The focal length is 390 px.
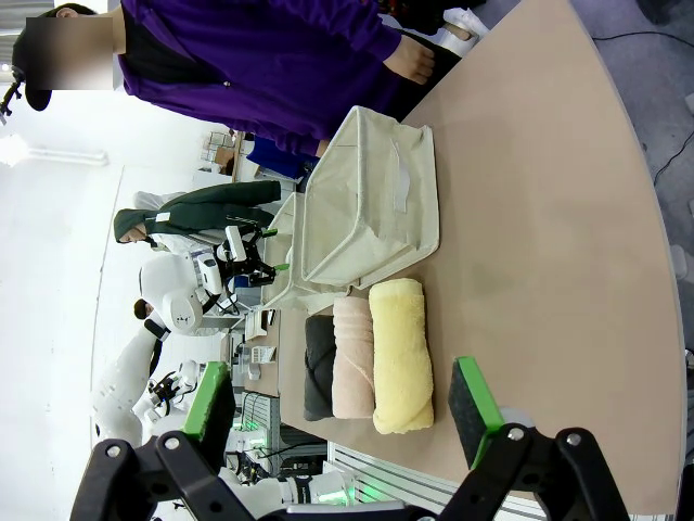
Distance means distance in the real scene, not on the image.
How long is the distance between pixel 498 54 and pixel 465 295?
1.107 feet

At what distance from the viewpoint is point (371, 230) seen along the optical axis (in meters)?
0.510

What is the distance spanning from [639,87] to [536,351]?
1.216 m

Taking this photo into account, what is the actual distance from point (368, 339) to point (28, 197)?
588.7 cm

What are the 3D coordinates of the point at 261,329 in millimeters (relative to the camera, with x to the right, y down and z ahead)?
(-547, 388, 2421)

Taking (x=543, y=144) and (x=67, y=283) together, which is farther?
(x=67, y=283)

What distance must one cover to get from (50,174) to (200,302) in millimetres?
5604

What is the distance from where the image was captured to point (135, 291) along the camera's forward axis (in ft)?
14.857

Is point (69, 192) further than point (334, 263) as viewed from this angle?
Yes

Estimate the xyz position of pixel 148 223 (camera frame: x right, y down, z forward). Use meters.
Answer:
(-1.152, -0.260, 2.042)

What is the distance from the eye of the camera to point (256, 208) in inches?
83.33

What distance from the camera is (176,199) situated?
2047mm

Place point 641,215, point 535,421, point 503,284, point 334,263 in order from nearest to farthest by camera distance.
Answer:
point 641,215 → point 535,421 → point 503,284 → point 334,263

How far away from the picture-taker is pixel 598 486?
2.71 inches

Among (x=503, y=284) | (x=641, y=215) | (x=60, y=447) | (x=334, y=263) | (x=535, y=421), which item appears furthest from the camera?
(x=60, y=447)

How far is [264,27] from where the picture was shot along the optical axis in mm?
597

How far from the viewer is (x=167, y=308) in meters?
0.793

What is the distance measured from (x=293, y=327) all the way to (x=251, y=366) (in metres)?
1.640

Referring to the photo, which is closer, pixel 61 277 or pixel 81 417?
pixel 81 417

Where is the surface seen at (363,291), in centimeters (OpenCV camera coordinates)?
(3.1, 4.5, 76.4)

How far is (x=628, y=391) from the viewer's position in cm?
26.4

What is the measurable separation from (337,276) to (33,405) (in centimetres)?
496.4

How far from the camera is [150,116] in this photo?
4.435 meters
